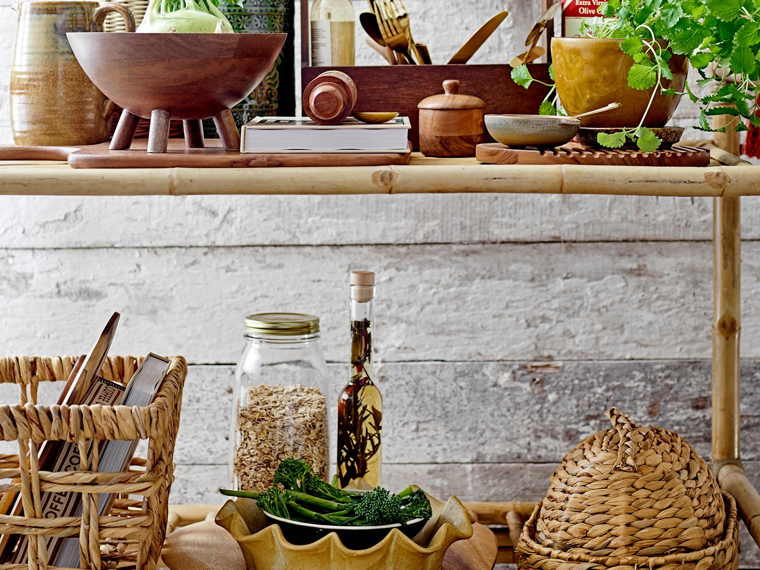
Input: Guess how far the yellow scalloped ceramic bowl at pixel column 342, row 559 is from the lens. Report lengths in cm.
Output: about 187.0 centimetres
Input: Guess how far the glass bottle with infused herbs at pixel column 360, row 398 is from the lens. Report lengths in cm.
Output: about 209.8 centimetres
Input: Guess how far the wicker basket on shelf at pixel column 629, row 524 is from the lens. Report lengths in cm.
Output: about 191.9 centimetres
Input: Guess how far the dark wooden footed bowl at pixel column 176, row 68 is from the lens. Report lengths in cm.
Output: about 186.6 centimetres
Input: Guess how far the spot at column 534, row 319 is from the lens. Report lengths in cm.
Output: about 241.6 centimetres
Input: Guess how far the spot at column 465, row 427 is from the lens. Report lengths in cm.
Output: about 240.8 centimetres
